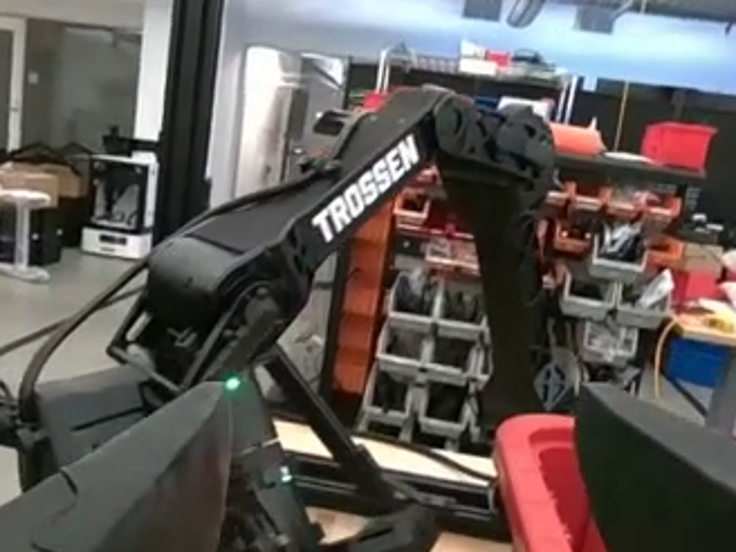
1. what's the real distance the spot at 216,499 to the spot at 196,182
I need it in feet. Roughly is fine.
2 feet
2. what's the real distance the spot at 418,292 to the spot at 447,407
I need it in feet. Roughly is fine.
1 foot
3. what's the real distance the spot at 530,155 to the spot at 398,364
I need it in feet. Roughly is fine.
6 feet
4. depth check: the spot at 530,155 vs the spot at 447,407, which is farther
the spot at 447,407
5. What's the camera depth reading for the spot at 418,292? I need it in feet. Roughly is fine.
7 feet
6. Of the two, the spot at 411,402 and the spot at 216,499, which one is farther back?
the spot at 411,402
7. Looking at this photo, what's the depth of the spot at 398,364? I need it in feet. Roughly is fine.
7 feet
